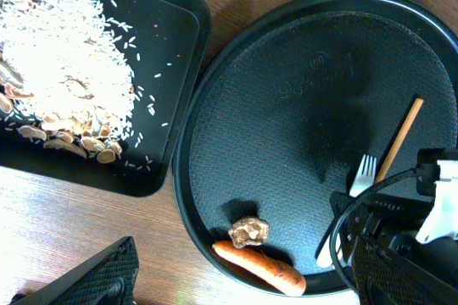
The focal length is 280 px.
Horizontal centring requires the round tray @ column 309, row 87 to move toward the left.
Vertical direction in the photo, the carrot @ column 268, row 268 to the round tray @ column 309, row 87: up.
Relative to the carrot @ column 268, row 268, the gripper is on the left.
